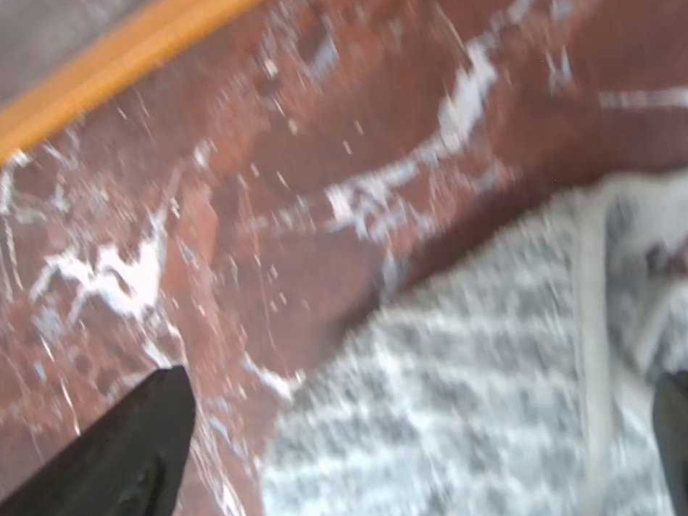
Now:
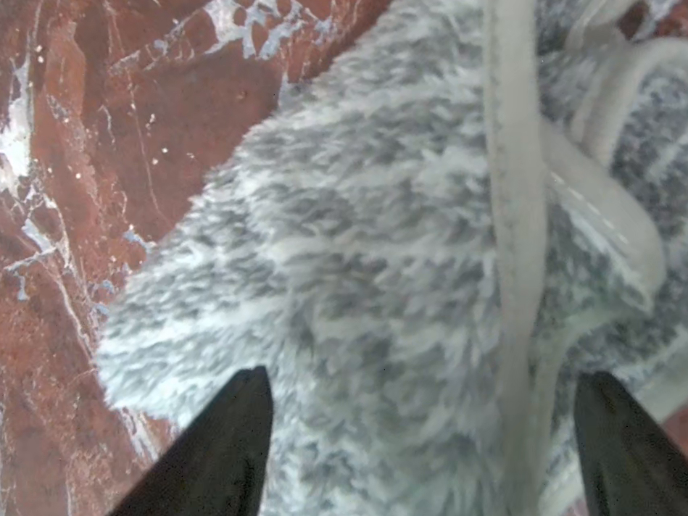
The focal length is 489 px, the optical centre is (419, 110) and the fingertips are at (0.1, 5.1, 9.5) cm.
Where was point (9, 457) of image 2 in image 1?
out of view
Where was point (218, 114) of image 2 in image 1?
[332, 277]
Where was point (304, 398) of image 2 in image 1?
out of view
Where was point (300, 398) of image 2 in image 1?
out of view
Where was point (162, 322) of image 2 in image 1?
[317, 459]
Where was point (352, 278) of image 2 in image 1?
[481, 446]
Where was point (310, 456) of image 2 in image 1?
out of view
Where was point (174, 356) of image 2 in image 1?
[325, 486]
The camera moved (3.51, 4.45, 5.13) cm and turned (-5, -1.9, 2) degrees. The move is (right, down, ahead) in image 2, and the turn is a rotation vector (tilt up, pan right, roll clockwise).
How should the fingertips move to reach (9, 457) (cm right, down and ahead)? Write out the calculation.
Same point in image 1: out of view, so can't triangulate
Depth by eye ≈ 19.8 cm
Right of the camera ≈ -16.6 cm
Down from the camera ≈ 13.2 cm
Offset = (right, down, depth) − fingertips = (-16.6, 13.2, 19.8) − (0.1, 5.1, 9.5) = (-16.7, 8.1, 10.3) cm
Is that point where the fingertips would close? no
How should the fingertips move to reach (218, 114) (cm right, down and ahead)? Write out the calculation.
Same point in image 1: (332, 277)
Lens distortion: small
Corrected for the turn = (332, 277) rotated by (5, 1.9, -2) degrees = (356, 232)
Parallax in x = 356 − 218 = 138 px
Pixels from centre = 356 − 419 = -63 px
Depth = (focal length × move right − pixels from centre × move ahead) / parallax = (489 × 3.51 − (-63) × 5.13) / 138 = (1716.39 − (-323.19)) / 138 = 2039.58 / 138 = 14.8 cm
Right of the camera = (x − centre x) × depth / focal length = (218 − 419) × 14.8 / 489 = -6.1 cm
Down from the camera = (y − centre y) × depth / focal length = (114 − 110) × 14.8 / 489 = 0.1 cm
Offset = (right, down, depth) − fingertips = (-6.1, 0.1, 14.8) − (0.1, 5.1, 9.5) = (-6.2, -5.0, 5.3) cm
Is that point where the fingertips would close? no
